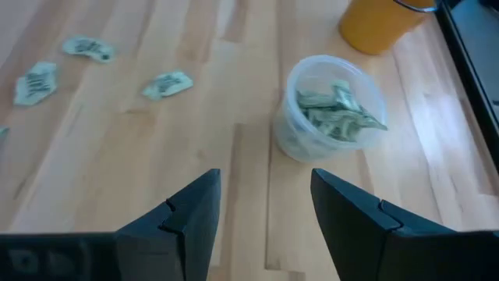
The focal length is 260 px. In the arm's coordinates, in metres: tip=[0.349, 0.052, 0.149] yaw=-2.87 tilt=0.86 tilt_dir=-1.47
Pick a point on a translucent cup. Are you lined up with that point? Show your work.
Translucent cup: pixel (309, 147)
Going straight down, the gripper lands at: (227, 232)
Offset right in the picture ~ 0.073 m
Offset up in the picture ~ 0.076 m
Picture right, in the arm's axes = (cos(yaw), sin(yaw)) = (cos(-2.87), sin(-2.87)) = (-0.963, -0.268)
Picture up, in the arm's axes = (-sin(yaw), cos(yaw)) = (0.268, -0.963)
Move = offset right * picture right + offset up * picture up = 0.073 * (-0.963, -0.268) + 0.076 * (0.268, -0.963) = (-0.050, -0.093) m
Target = tip + move = (0.349, 0.052) + (-0.050, -0.093) = (0.299, -0.041) m
Length of the move = sqrt((-0.050)**2 + (-0.093)**2) = 0.106 m
Lined up (within 0.02 m)? 0.106 >= 0.02, so no
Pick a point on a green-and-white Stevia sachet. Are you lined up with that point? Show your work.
Green-and-white Stevia sachet: pixel (37, 84)
Going straight down, the gripper lands at: (227, 232)
Offset right in the picture ~ -0.204 m
Offset up in the picture ~ 0.135 m
Picture right, in the arm's axes = (cos(yaw), sin(yaw)) = (cos(-2.87), sin(-2.87)) = (-0.963, -0.268)
Picture up, in the arm's axes = (-sin(yaw), cos(yaw)) = (0.268, -0.963)
Move = offset right * picture right + offset up * picture up = -0.204 * (-0.963, -0.268) + 0.135 * (0.268, -0.963) = (0.233, -0.075) m
Target = tip + move = (0.349, 0.052) + (0.233, -0.075) = (0.582, -0.023) m
Length of the move = sqrt(0.233**2 + (-0.075)**2) = 0.245 m
Lined up (within 0.02 m)? 0.245 >= 0.02, so no
